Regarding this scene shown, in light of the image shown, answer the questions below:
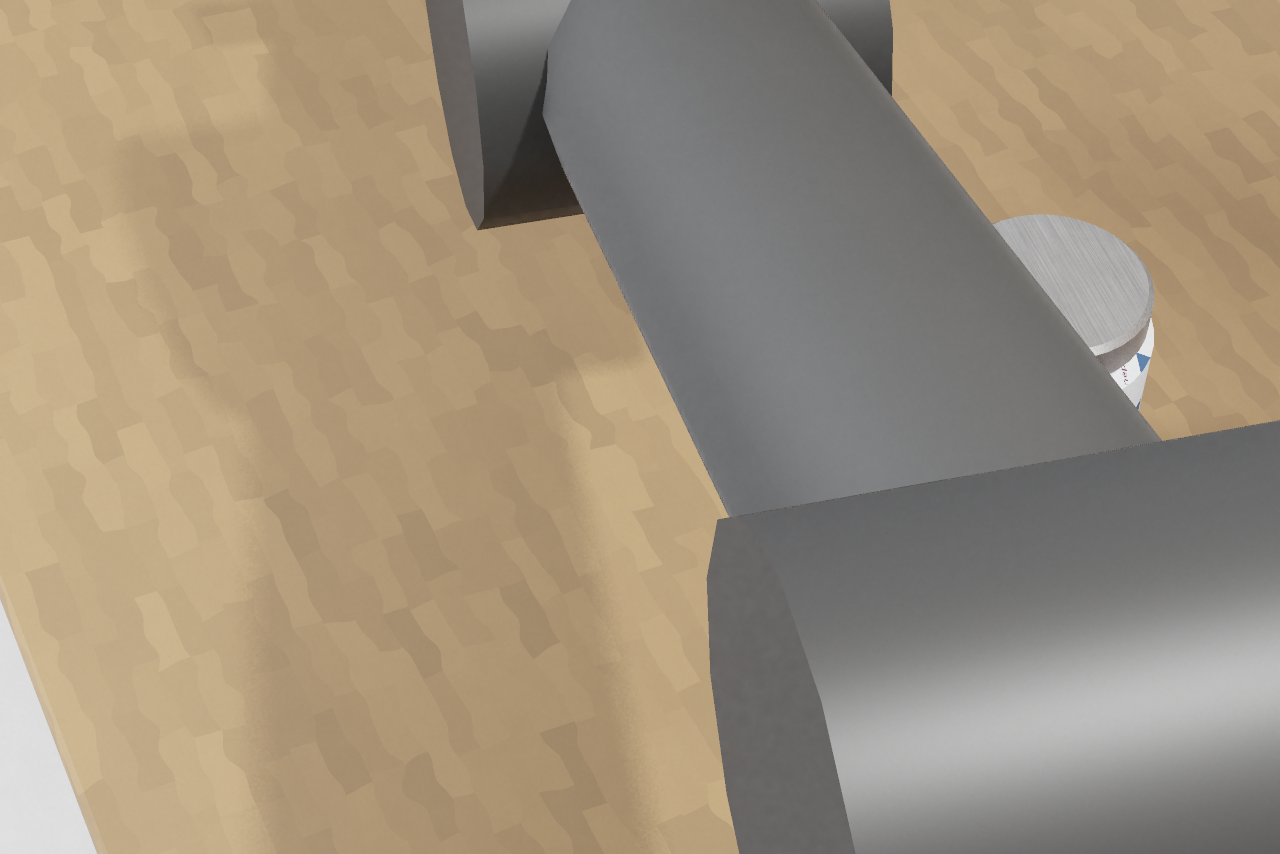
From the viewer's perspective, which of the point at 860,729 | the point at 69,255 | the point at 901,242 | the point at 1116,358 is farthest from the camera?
the point at 69,255

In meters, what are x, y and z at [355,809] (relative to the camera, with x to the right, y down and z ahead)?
(-0.088, 0.119, 0.753)

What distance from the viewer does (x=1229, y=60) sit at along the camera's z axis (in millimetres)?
995

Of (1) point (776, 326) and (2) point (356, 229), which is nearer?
(1) point (776, 326)

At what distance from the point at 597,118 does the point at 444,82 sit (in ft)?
0.41

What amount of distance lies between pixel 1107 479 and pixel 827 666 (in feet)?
0.20

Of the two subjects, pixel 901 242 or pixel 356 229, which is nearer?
pixel 901 242

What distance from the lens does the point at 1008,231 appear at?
76.9 cm

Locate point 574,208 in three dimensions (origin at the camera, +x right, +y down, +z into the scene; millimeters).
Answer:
(-17, -58, 645)

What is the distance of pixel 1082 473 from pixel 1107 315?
37.9 cm

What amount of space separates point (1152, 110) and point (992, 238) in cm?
52.2

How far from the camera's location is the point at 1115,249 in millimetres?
764

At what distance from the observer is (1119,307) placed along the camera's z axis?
747mm

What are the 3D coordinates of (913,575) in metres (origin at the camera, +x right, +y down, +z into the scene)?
(0.040, 0.022, 0.353)

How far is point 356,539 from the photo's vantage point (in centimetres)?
82.5

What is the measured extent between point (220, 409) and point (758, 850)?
1.617ft

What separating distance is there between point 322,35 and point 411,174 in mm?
95

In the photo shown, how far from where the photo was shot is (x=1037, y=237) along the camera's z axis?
0.77m

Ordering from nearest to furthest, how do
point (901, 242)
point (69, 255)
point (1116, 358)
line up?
point (901, 242) < point (1116, 358) < point (69, 255)

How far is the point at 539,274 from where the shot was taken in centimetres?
91.1

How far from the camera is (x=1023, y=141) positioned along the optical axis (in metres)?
0.96

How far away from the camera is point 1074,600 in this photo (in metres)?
0.35

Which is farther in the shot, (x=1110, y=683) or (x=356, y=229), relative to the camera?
(x=356, y=229)
